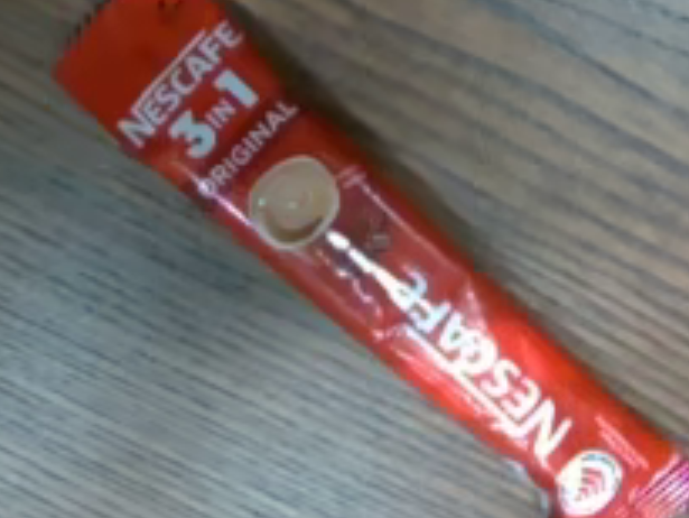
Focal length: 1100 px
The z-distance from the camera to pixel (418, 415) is 24 cm.
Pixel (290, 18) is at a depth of 21 cm.
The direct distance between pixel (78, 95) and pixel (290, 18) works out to 4 cm.
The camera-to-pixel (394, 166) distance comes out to 22 cm.
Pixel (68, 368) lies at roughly 24 cm from the camera.
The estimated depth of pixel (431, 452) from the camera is 24 cm.
